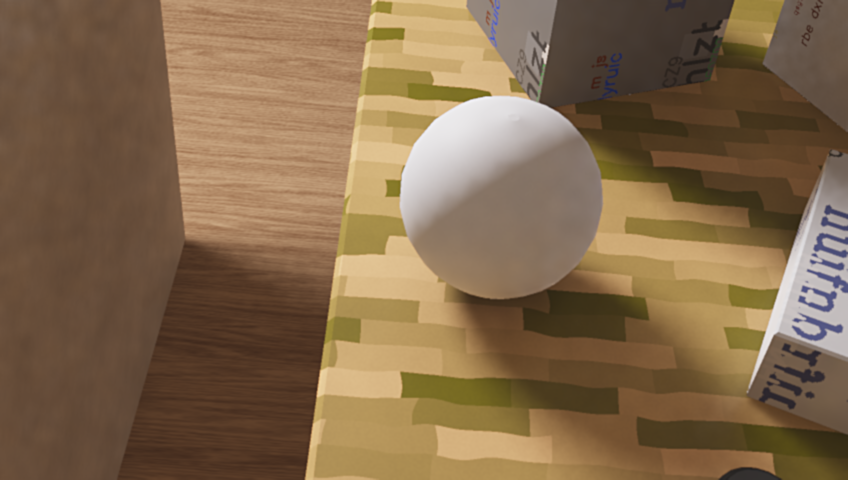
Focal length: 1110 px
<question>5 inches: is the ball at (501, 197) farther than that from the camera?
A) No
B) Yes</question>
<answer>B</answer>
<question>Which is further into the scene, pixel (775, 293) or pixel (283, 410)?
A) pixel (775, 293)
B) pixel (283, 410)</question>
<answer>B</answer>
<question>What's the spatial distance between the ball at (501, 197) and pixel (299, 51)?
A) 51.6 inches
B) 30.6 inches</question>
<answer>A</answer>
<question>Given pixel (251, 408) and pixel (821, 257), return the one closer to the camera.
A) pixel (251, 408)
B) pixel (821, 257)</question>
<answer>B</answer>
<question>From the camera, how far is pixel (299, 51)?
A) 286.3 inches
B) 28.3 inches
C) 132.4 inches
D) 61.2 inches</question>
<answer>D</answer>
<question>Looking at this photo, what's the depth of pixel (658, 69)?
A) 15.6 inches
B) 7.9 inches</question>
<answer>A</answer>
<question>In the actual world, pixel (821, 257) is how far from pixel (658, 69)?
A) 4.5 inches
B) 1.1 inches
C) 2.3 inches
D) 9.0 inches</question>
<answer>A</answer>
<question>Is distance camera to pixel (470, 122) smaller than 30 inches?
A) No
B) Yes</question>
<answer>B</answer>
